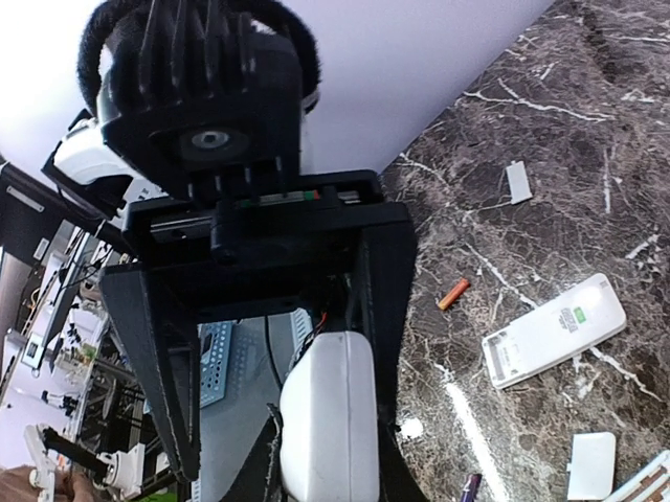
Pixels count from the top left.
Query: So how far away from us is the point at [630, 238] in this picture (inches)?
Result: Somewhere near 9.8 inches.
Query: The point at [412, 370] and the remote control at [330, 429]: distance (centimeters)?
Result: Best guess: 34.1 centimeters.
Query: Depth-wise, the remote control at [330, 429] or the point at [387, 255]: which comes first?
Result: Closer: the remote control at [330, 429]
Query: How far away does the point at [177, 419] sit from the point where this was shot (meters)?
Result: That's 0.109 meters.
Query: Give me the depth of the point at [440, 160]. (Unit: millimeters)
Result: It's 520 millimeters away.
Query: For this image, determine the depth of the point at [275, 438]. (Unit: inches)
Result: That's 3.2 inches.
